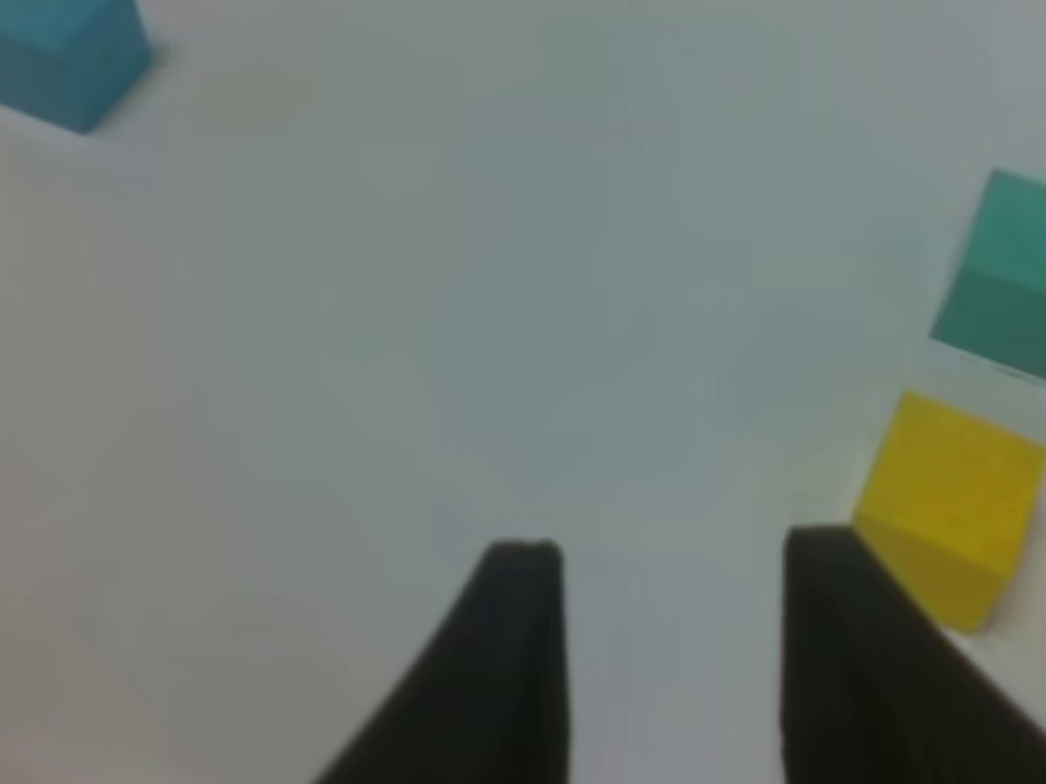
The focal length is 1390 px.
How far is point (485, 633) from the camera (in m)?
0.10
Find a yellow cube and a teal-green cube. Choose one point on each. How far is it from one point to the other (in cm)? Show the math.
Yellow cube: at (950, 503), depth ≈ 36.1 cm
Teal-green cube: at (1035, 276), depth ≈ 40.6 cm
Difference in the image plane ≈ 6.8 cm
Depth difference = 40.6 − 36.1 = 4.5 cm
Total distance = √(difference in the image plane² + depth difference²) = √(6.8² + 4.5²) = 8.2 cm
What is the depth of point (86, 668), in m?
0.35
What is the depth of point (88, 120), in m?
0.46
